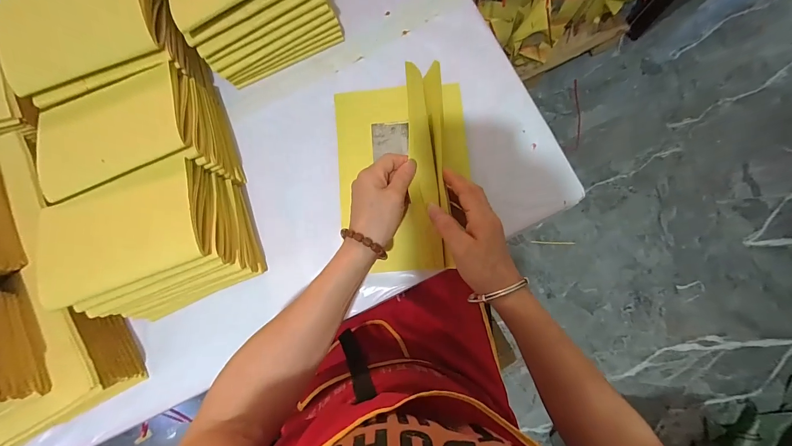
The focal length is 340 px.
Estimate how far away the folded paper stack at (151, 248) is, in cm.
38.4
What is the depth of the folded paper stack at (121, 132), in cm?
40.4
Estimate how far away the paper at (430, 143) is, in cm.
39.1
